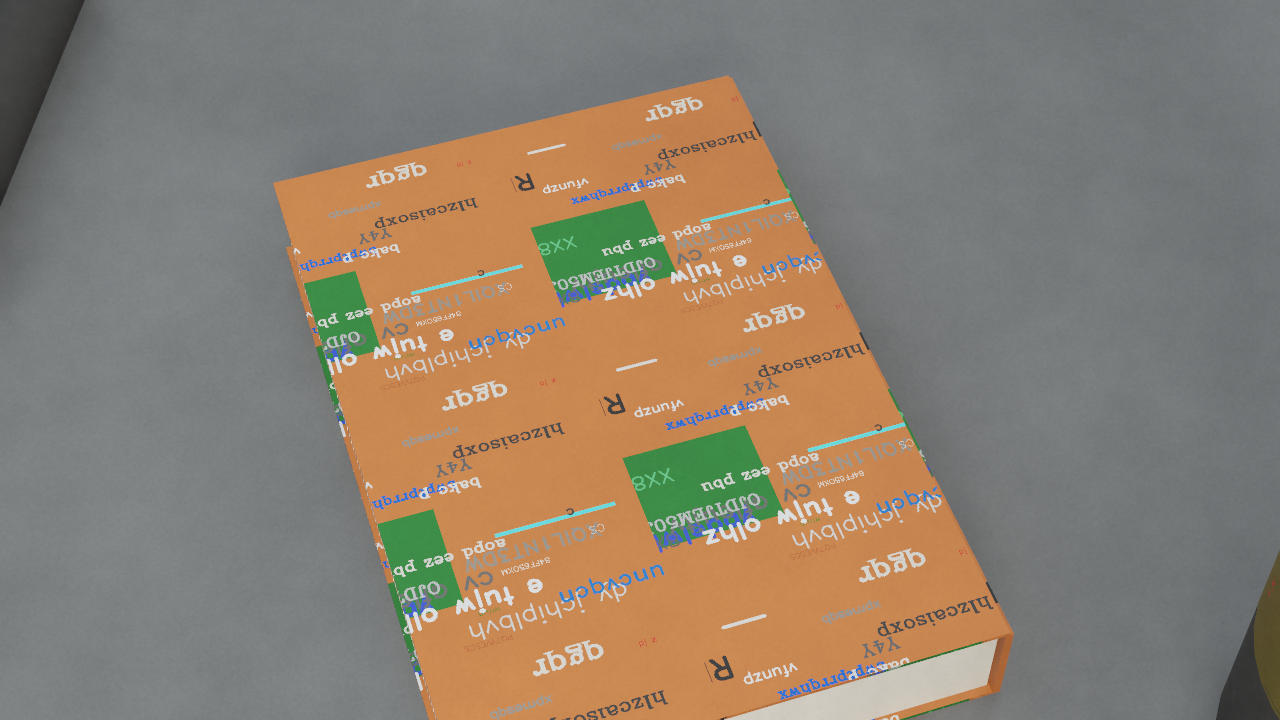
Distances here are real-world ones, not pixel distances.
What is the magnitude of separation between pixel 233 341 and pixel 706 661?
0.166 m

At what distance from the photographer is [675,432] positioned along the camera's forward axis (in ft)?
1.681

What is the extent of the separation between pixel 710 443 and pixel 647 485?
0.75 inches

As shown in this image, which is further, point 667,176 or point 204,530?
point 667,176

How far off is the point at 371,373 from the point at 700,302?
83 mm

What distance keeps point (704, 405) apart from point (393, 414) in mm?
74

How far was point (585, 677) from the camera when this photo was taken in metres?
0.471

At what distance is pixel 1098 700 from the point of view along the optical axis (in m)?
0.497

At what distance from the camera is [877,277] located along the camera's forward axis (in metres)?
0.577

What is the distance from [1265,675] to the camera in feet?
1.480

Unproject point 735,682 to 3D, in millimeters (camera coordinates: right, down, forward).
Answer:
(21, 70, 470)

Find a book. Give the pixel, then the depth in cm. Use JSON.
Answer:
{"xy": [630, 431], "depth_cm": 51.3}

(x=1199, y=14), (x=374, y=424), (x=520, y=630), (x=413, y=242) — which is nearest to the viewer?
(x=520, y=630)

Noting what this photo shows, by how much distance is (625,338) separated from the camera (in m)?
0.530

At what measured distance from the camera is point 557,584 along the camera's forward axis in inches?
19.14

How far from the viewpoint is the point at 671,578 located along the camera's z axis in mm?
487

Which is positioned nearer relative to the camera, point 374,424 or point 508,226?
point 374,424

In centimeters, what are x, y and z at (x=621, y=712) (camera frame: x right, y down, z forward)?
(-0.4, 7.6, 46.6)
